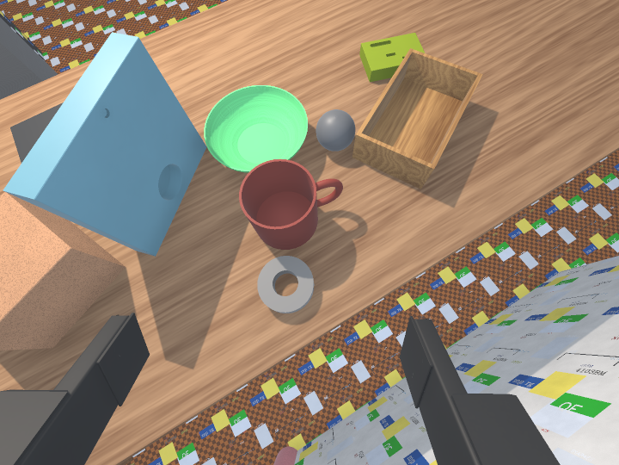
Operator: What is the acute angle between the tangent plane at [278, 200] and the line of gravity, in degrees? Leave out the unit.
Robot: 90
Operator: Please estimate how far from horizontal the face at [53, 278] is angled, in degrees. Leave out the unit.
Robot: 90
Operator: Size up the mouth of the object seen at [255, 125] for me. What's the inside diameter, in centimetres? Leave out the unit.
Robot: 14.4
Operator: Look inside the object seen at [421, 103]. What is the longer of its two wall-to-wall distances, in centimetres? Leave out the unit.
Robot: 16.3
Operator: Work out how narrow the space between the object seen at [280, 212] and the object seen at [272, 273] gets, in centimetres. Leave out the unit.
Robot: 1.3
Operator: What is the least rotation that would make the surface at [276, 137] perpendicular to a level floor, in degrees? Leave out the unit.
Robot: 90
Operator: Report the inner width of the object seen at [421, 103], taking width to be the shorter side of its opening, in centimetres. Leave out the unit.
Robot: 9.9
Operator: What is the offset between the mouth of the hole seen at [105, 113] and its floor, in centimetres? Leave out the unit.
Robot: 0.3
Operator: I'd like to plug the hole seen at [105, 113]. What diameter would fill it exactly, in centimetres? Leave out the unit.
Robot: 0.9
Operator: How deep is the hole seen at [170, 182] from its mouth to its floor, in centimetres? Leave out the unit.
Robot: 1.9
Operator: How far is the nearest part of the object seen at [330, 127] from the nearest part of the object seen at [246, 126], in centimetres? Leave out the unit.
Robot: 1.4
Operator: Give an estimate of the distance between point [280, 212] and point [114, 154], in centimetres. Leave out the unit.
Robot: 20.0
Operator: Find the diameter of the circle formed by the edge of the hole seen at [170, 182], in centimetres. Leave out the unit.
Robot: 4.9
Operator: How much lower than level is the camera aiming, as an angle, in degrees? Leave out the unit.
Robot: 70
